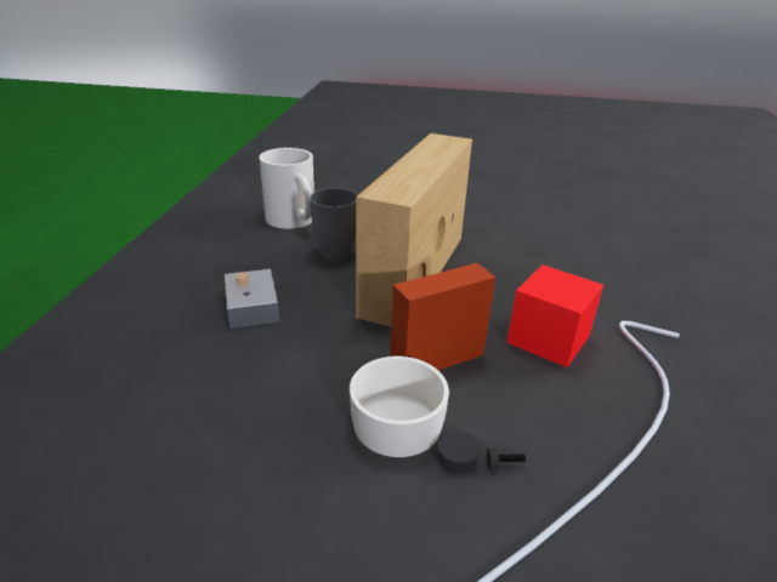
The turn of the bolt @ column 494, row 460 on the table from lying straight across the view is 3 degrees.
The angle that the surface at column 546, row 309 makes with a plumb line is 1 degree.
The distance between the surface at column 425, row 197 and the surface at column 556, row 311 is 15.8 cm.
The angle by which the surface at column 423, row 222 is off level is 90 degrees.
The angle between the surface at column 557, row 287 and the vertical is 90 degrees.
